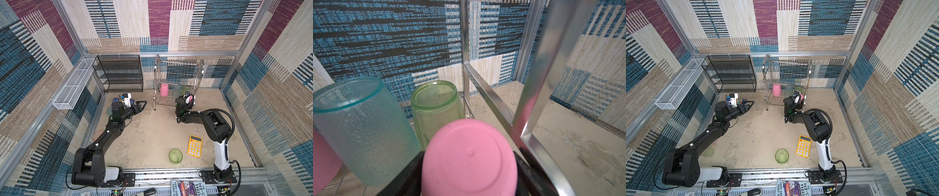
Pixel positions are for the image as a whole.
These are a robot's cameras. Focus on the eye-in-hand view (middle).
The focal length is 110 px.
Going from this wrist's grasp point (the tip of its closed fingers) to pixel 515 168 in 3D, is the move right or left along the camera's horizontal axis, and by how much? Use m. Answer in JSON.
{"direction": "right", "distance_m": 0.030}

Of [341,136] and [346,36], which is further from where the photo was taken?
[346,36]

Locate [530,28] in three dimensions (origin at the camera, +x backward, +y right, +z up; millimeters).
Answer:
(-399, 225, 231)

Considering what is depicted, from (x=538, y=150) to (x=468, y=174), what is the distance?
52mm

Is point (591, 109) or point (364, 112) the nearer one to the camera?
point (364, 112)

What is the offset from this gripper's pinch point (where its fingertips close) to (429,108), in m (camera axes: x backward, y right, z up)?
(-0.034, -0.044, 0.038)

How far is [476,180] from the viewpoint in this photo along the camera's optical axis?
61 millimetres

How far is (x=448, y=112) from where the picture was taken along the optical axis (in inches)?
5.29

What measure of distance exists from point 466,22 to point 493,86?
32.1 cm

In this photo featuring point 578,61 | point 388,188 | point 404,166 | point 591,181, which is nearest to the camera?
point 388,188

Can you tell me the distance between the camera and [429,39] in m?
0.28

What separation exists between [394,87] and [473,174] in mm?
299

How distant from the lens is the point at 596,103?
1.048 feet

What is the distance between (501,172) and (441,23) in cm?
30.8

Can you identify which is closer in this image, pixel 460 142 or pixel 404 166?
pixel 460 142

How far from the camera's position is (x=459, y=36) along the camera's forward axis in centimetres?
30.8

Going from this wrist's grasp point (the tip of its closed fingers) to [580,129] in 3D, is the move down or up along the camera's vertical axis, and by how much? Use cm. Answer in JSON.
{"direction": "down", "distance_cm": 2.7}

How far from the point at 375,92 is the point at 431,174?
96mm

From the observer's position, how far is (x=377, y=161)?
0.12 meters

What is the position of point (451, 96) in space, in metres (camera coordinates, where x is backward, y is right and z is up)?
(-0.142, -0.020, 0.000)

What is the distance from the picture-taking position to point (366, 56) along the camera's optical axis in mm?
231

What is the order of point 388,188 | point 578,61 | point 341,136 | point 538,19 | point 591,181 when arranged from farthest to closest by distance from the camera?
point 538,19
point 578,61
point 591,181
point 341,136
point 388,188

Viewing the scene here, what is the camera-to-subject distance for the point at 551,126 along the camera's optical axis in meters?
0.29

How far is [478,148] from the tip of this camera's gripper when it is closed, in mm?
29

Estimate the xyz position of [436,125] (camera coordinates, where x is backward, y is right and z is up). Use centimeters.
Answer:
(-13.6, -3.8, -3.3)

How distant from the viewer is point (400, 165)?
0.14 metres

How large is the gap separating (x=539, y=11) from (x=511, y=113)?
0.43m
